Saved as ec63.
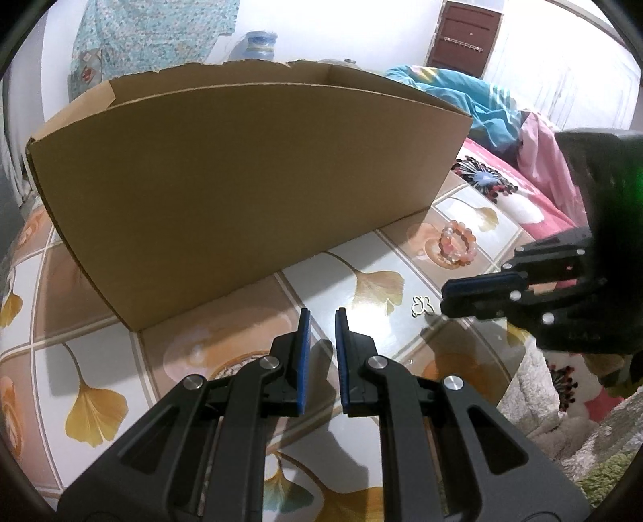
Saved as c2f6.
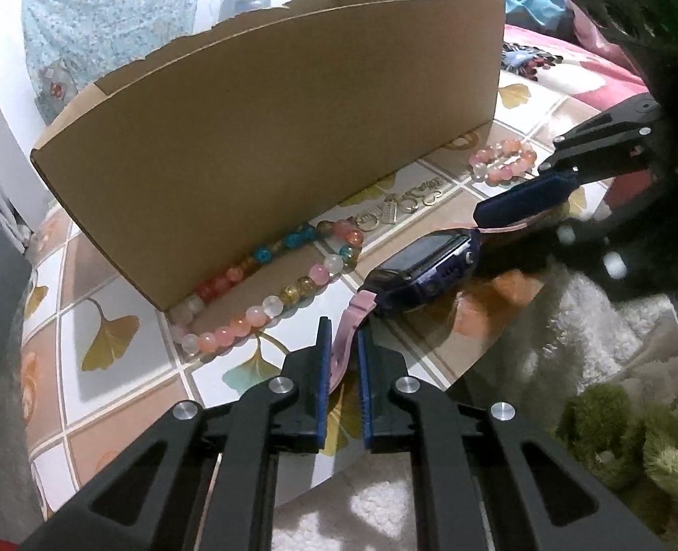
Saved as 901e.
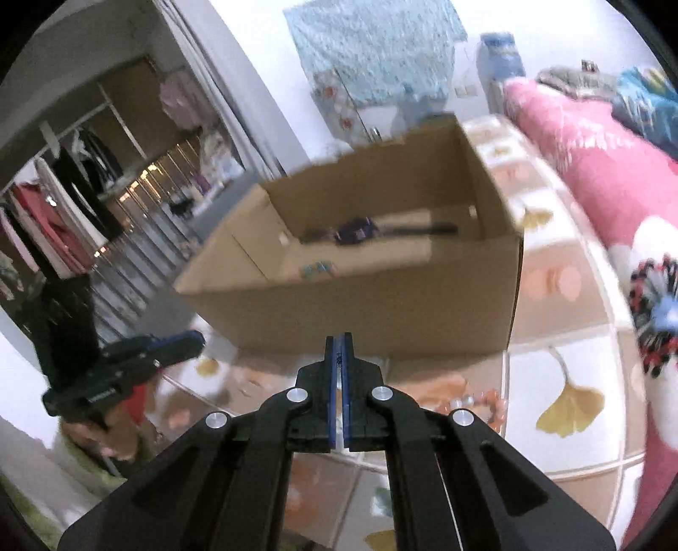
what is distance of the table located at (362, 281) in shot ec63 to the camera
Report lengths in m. about 0.165 meters
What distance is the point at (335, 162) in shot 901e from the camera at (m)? about 0.318 meters
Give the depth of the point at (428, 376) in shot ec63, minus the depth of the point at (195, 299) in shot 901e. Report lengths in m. -0.111 meters
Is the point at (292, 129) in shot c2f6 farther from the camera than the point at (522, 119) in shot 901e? no
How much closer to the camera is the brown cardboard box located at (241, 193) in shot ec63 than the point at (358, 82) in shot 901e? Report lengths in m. 1.557 meters
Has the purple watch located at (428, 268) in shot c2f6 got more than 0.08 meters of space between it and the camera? yes
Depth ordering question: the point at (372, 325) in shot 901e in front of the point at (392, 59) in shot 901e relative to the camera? yes
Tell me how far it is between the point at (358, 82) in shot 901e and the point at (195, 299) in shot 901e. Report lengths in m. about 2.169 meters
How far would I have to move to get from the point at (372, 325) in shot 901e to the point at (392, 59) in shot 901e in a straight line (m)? about 2.134 meters
